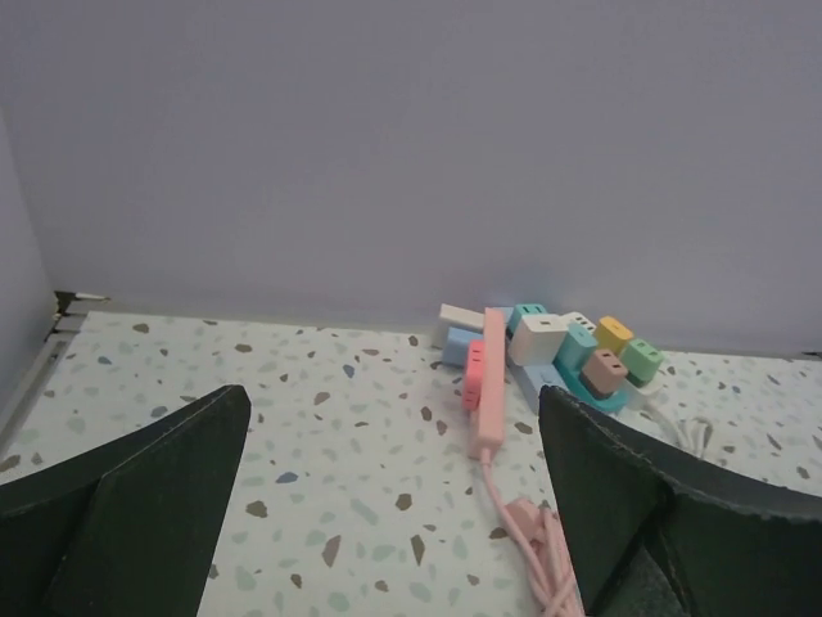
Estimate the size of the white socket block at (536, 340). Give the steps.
Actual size ~ 6.0 cm
Opposite edges: (511, 340), (563, 340)
Apparent size = 563 - 511 = 52 px
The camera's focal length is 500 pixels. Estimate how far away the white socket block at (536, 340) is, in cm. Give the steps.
Distance = focal length * actual size / apparent size = 500 * 6.0 / 52 = 57.7 cm
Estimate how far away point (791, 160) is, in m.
0.594
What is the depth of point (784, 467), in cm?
60.4
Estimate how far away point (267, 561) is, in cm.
39.6
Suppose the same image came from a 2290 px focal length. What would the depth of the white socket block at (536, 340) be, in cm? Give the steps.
Distance = focal length * actual size / apparent size = 2290 * 6.0 / 52 = 264.2 cm
